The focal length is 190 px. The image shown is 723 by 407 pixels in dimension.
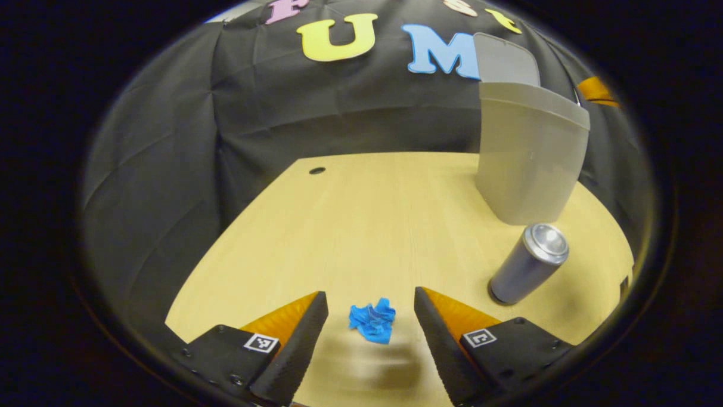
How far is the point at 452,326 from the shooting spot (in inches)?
3.06

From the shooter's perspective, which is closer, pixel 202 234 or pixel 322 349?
pixel 322 349

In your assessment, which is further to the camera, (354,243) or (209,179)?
(209,179)

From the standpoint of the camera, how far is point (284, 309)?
0.103 metres

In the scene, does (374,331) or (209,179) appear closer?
(374,331)

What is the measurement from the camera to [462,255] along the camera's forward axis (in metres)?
0.253

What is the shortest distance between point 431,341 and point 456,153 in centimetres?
72.4

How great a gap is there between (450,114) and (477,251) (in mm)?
621

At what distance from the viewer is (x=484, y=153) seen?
332 millimetres

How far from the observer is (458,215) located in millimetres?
335

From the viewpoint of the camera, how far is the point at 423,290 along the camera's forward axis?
0.130 meters

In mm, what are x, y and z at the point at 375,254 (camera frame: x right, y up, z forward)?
(21, -88, 281)

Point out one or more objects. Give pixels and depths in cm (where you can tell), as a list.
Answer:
- wooden desktop (367,216): 36.6 cm
- grey bin (528,163)
- silver pop can (528,263)
- blue crumpled paper (373,321): 17.7 cm

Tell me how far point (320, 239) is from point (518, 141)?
14.93 inches

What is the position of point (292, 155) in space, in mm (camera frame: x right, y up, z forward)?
(-314, 249, 801)

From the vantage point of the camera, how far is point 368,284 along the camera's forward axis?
234mm

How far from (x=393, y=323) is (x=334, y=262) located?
5.39 inches

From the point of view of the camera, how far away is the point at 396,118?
0.648 m
